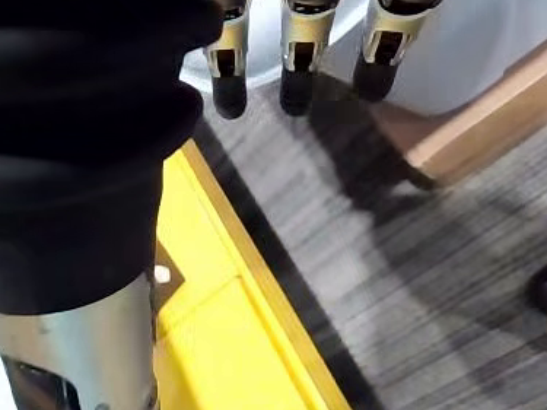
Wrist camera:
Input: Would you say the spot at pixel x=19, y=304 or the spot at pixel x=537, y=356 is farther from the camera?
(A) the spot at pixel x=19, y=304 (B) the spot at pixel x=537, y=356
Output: (B)
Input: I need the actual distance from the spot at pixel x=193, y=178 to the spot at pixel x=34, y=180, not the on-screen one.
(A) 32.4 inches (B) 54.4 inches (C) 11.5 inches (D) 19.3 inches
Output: (D)
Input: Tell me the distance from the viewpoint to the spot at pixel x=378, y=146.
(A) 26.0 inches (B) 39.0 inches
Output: (A)
